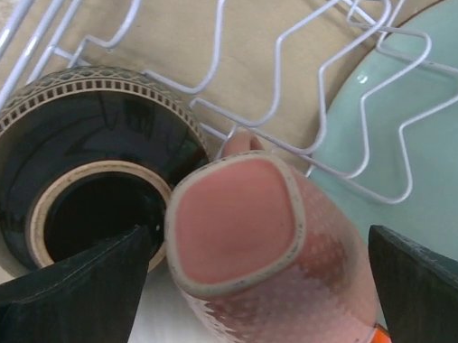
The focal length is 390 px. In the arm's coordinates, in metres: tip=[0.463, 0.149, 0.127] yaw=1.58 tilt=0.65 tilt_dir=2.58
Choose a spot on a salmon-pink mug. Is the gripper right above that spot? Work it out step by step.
Salmon-pink mug: pixel (269, 258)
Going straight down, the gripper lands at: (258, 229)
Error right in the image ~ -0.006 m, after correcting for the viewing angle (in raw pixels, the point is right of the landing spot)
Error up in the image ~ 0.000 m
Image right, in the arm's axes = (cos(yaw), sin(yaw)) = (cos(1.58), sin(1.58)) = (-0.009, 1.000)
Image up, in the arm's axes = (-sin(yaw), cos(yaw)) = (-1.000, -0.009)
Move = error right * image right + error up * image up = -0.006 * (-0.009, 1.000) + 0.000 * (-1.000, -0.009) = (0.000, -0.006) m
Target = tip + move = (0.463, 0.149) + (0.000, -0.006) = (0.463, 0.143) m
Distance to move = sqrt(0.000**2 + (-0.006)**2) = 0.006 m
Lined up (within 0.02 m)? 0.006 < 0.02, so yes
